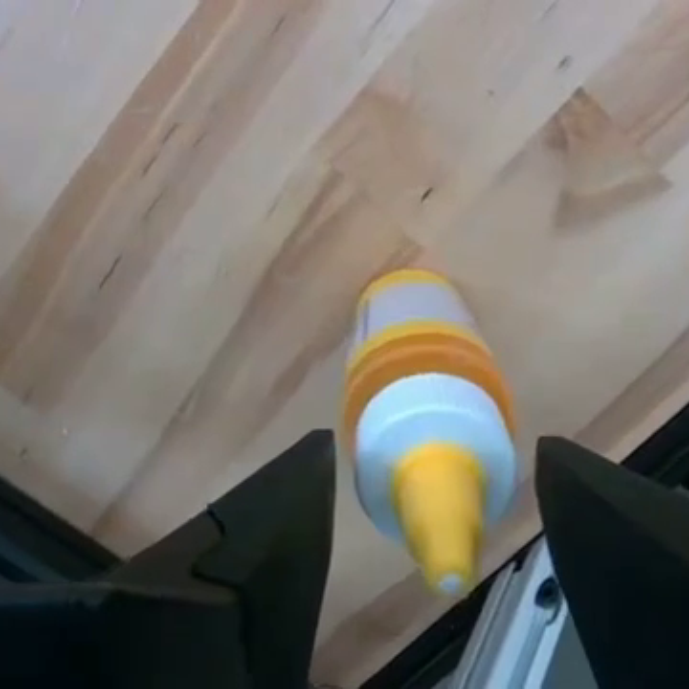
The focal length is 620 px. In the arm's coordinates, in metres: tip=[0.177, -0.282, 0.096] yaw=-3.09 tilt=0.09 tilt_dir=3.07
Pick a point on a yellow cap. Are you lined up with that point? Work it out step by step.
Yellow cap: at (437, 477)
Spot straight below the gripper: (437, 458)
Gap right in the picture ~ -0.003 m
Gap up in the picture ~ 0.006 m, after correcting for the viewing angle (in raw pixels, the point is below the landing spot)
Picture right, in the arm's axes = (cos(yaw), sin(yaw)) = (cos(-3.09), sin(-3.09)) = (-0.999, -0.052)
Picture up, in the arm's axes = (-sin(yaw), cos(yaw)) = (0.052, -0.999)
Move = gap right * picture right + gap up * picture up = -0.003 * (-0.999, -0.052) + 0.006 * (0.052, -0.999) = (0.003, -0.006) m
New position = tip + move = (0.177, -0.282) + (0.003, -0.006) = (0.180, -0.288) m
Distance to move = sqrt(0.003**2 + (-0.006)**2) = 0.007 m
Lined up (within 0.02 m)? 0.007 < 0.02, so yes
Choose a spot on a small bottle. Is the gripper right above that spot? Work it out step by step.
Small bottle: at (427, 423)
Spot straight below the gripper: (437, 458)
Gap right in the picture ~ -0.003 m
Gap up in the picture ~ 0.011 m
Picture right, in the arm's axes = (cos(yaw), sin(yaw)) = (cos(-3.09), sin(-3.09)) = (-0.999, -0.052)
Picture up, in the arm's axes = (-sin(yaw), cos(yaw)) = (0.052, -0.999)
Move = gap right * picture right + gap up * picture up = -0.003 * (-0.999, -0.052) + 0.011 * (0.052, -0.999) = (0.004, -0.011) m
New position = tip + move = (0.177, -0.282) + (0.004, -0.011) = (0.181, -0.293) m
Distance to move = sqrt(0.004**2 + (-0.011)**2) = 0.012 m
Lined up (within 0.02 m)? 0.012 < 0.02, so yes
